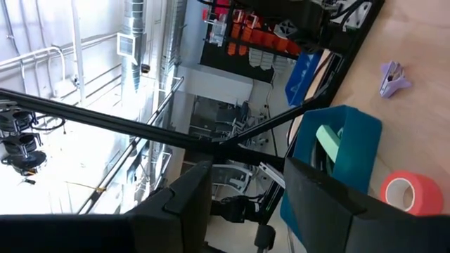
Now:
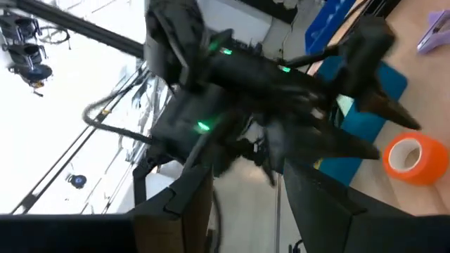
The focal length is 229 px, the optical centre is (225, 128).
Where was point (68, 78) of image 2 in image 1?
[62, 161]
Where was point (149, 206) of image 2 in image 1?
on the gripper
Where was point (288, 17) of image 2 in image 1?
[267, 77]
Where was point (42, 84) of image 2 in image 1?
[35, 171]
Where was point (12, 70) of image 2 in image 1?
[5, 162]
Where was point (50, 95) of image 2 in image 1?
[43, 181]
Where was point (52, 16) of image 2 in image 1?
[49, 108]
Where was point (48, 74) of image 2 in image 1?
[42, 160]
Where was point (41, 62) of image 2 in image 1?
[36, 149]
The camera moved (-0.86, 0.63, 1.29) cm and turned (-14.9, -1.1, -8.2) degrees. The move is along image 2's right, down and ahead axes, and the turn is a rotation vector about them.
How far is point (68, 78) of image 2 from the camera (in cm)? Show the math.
In image 1: (62, 161)
Lens distortion: small
Corrected for the turn = (62, 161) rotated by (14.9, 1.1, 8.2) degrees = (68, 78)
Shift in x = 68 - 68 = 0 px, too small to triangulate
Estimated depth ≈ 287.3 cm
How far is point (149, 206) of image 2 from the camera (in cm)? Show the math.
In image 1: it moves with the camera, so can't triangulate
Estimated depth ≈ 6.2 cm
